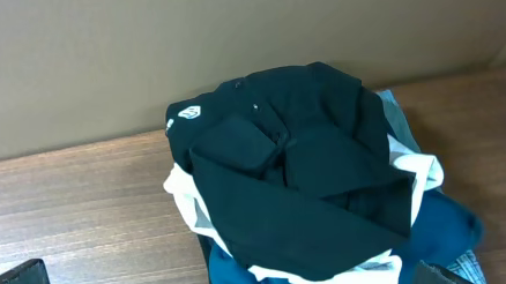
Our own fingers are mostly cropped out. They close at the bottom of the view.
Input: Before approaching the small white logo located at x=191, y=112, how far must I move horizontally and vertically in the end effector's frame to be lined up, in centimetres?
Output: Left by 4.8 centimetres, down by 5.6 centimetres.
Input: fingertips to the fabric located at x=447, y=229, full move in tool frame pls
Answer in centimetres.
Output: Right by 19.9 centimetres, down by 15.2 centimetres, forward by 21.8 centimetres.
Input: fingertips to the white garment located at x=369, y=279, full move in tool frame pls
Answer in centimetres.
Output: Right by 10.4 centimetres, down by 15.2 centimetres, forward by 15.4 centimetres.
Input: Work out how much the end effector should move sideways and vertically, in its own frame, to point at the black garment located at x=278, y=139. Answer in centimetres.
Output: Right by 3.6 centimetres, down by 6.7 centimetres.
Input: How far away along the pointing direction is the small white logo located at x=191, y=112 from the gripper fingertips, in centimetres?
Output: 27.8 centimetres.
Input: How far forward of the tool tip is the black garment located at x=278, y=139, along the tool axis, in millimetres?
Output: 238 millimetres.
